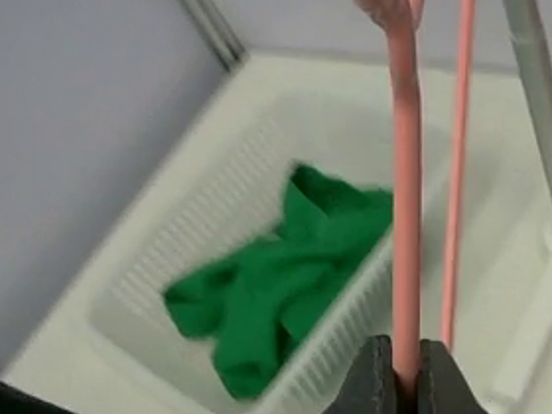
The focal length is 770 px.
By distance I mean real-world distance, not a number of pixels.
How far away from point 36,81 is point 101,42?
98mm

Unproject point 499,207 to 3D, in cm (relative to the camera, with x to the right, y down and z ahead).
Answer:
(22.2, 0.0, 74.7)

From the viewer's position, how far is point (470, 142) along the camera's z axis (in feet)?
2.698

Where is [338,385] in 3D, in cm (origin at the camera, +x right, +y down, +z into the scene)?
(5.6, 16.1, 69.3)

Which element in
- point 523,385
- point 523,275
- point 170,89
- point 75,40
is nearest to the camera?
point 523,385

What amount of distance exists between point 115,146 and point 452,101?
1.435 feet

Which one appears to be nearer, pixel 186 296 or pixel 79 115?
pixel 186 296

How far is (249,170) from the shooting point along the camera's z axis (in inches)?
33.31

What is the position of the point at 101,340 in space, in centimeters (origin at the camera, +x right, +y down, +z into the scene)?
(-15.4, 12.1, 72.9)

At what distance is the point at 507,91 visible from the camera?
2.777ft

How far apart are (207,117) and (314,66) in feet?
0.517

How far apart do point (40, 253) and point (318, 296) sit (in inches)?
17.59

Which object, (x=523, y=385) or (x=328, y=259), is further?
(x=328, y=259)

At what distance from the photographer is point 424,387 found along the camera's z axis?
0.111 m

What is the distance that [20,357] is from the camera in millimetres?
927

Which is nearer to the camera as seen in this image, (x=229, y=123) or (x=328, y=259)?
(x=328, y=259)

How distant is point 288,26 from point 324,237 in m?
0.417

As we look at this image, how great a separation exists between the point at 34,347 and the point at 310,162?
0.376 metres

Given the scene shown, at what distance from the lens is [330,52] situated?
103.2 centimetres

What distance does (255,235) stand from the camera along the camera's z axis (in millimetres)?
860

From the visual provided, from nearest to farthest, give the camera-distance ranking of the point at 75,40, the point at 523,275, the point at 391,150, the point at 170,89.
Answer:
1. the point at 523,275
2. the point at 391,150
3. the point at 75,40
4. the point at 170,89

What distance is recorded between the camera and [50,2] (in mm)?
946

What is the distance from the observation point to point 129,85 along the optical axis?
3.423ft
